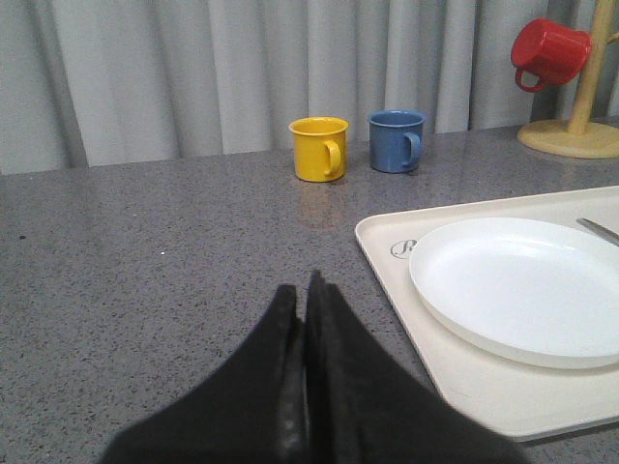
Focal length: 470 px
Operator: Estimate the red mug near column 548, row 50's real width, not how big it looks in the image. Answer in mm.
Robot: Something like 94 mm.
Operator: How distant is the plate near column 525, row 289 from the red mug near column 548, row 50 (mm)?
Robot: About 380 mm, straight-line.
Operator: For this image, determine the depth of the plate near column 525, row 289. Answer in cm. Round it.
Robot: 39 cm.
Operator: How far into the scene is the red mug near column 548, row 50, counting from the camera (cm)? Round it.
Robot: It's about 62 cm away.
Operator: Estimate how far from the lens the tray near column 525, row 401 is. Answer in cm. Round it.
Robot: 29 cm from the camera.
